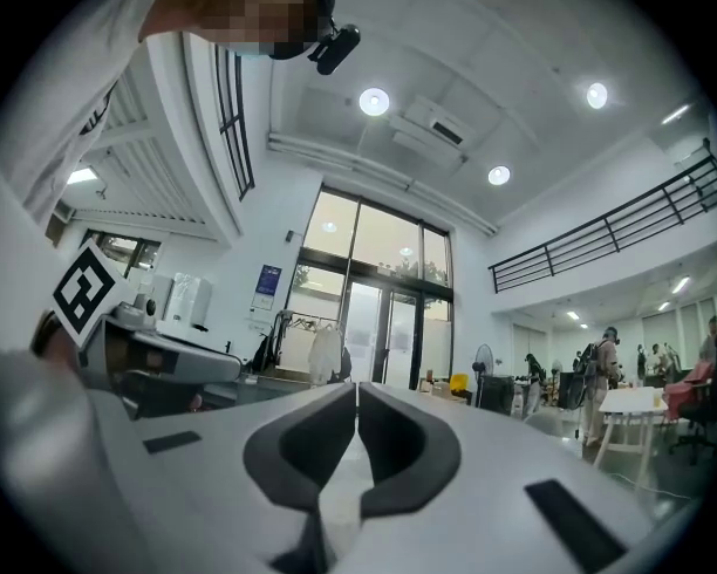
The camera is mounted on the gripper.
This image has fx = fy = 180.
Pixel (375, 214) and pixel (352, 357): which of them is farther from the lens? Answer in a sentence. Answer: Pixel (375, 214) is deeper.
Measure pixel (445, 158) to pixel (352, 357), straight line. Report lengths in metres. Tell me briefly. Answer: roughly 4.55 meters
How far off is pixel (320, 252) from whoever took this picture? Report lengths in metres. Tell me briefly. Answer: Around 3.15 meters.
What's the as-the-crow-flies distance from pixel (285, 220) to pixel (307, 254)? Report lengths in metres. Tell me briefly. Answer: roughly 0.72 meters
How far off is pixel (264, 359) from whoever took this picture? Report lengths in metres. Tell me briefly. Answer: Estimated at 2.05 meters.
